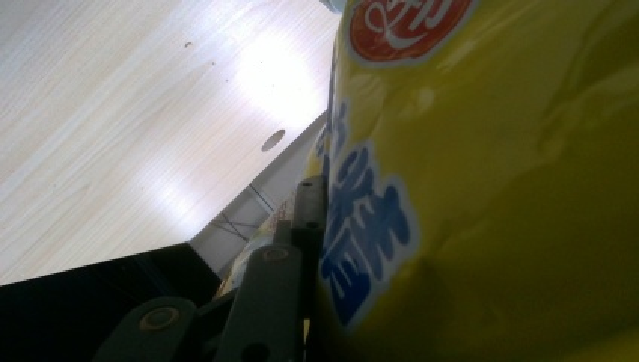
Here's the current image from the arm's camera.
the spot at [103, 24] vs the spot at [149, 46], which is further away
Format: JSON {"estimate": "spot at [149, 46]"}
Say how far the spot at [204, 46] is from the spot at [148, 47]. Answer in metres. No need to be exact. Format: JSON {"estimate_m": 0.04}
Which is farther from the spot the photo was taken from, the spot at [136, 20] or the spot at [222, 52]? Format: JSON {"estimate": "spot at [222, 52]"}
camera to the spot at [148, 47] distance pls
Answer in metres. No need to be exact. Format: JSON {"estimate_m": 0.23}
